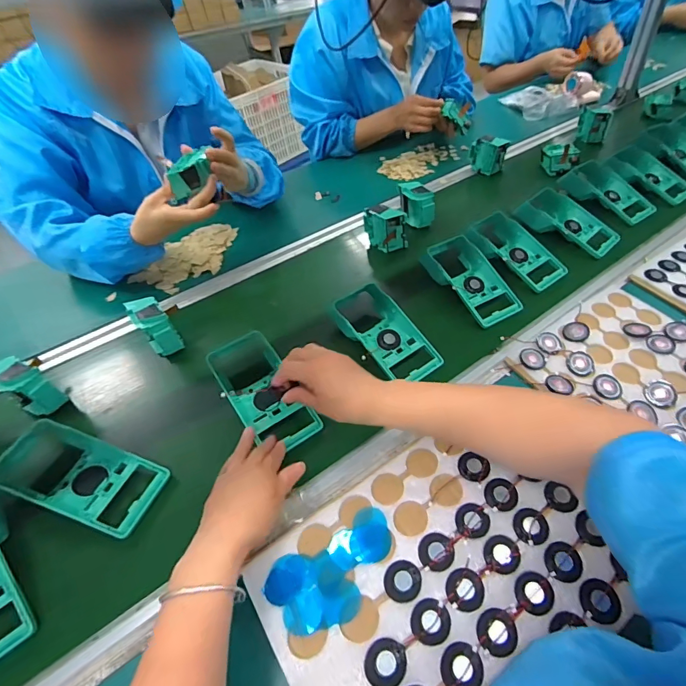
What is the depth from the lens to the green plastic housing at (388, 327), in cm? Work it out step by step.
Opposite edges: (345, 296), (426, 377)
True size across the view ≈ 16.8 cm
Size in the image = √((426 − 345)² + (377 − 296)²) = 115 px
Focal length ≈ 400 px
Depth = focal length × true size ÷ size in the image = 400 × 16.8 ÷ 115 = 58.4 cm
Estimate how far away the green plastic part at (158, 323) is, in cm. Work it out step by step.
Opposite edges: (136, 299), (175, 354)
True size across the view ≈ 10.0 cm
Size in the image = √((175 − 136)² + (354 − 299)²) = 67 px
Depth = focal length × true size ÷ size in the image = 400 × 10.0 ÷ 67 = 59.7 cm
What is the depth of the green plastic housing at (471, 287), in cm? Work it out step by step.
Opposite edges: (436, 244), (509, 317)
True size across the view ≈ 17.2 cm
Size in the image = √((509 − 436)² + (317 − 244)²) = 103 px
Depth = focal length × true size ÷ size in the image = 400 × 17.2 ÷ 103 = 66.8 cm
